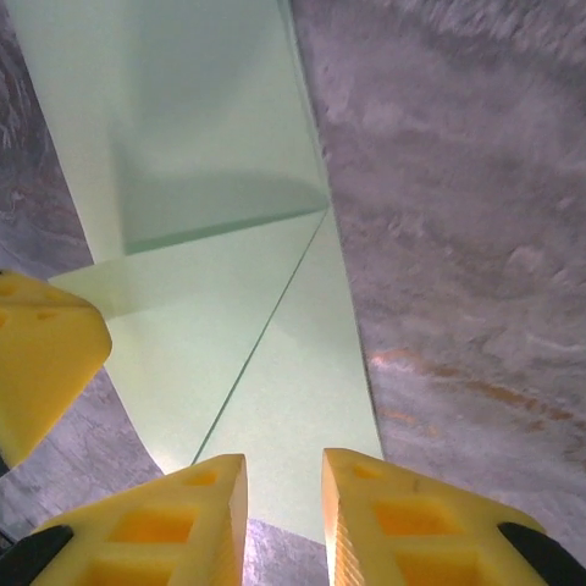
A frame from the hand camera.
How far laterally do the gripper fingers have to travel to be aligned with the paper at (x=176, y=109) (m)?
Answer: 0.027 m to the left.
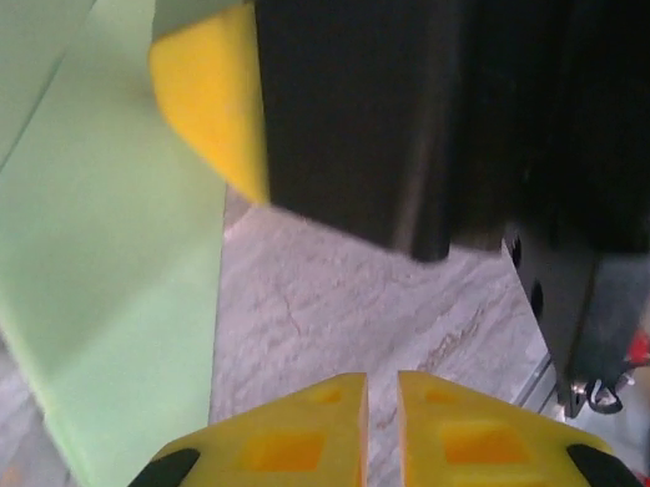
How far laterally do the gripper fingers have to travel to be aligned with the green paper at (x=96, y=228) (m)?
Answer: 0.061 m to the left.
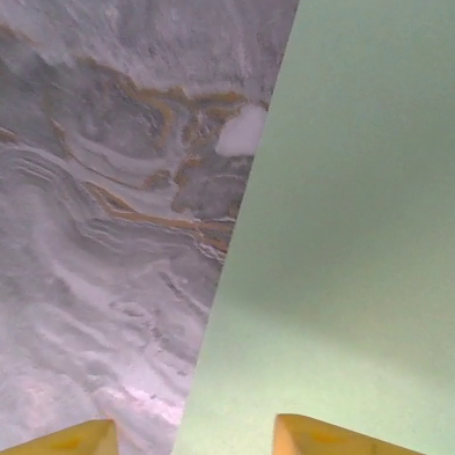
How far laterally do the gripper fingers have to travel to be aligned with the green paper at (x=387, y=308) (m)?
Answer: 0.058 m to the right.
